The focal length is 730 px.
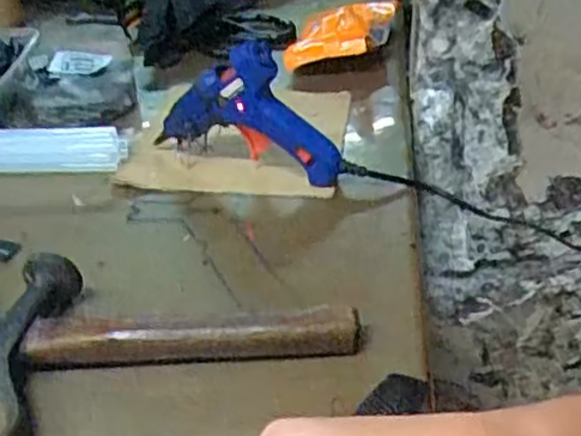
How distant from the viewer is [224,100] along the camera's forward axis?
49.9cm

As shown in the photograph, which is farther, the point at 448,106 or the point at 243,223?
the point at 448,106

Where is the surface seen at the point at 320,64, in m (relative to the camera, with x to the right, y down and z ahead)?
(0.027, -0.139, 0.660)

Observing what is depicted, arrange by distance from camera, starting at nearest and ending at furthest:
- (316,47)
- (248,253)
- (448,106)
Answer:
(248,253) → (448,106) → (316,47)

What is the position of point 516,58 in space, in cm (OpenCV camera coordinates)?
(15.1, -10.6, 48.4)

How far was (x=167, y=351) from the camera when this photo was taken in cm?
37.4

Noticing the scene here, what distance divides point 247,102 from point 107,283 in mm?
156

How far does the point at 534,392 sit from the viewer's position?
0.666 m

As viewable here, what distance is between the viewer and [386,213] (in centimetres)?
47.8

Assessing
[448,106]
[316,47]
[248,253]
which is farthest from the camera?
[316,47]

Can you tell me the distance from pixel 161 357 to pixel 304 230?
135mm

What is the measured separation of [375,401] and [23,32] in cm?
55.8

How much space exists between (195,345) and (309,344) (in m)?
0.058

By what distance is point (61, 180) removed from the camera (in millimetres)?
540

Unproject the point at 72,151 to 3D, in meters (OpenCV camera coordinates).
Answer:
(-0.163, -0.050, 0.544)

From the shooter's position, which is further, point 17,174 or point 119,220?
point 17,174

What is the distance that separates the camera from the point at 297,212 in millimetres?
486

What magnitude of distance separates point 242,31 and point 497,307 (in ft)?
1.236

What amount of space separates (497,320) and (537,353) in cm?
5.4

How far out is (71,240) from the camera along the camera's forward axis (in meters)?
0.467

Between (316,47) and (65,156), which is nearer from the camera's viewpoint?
(65,156)

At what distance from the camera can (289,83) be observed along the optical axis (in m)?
0.661

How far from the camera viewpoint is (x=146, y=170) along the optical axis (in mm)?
543
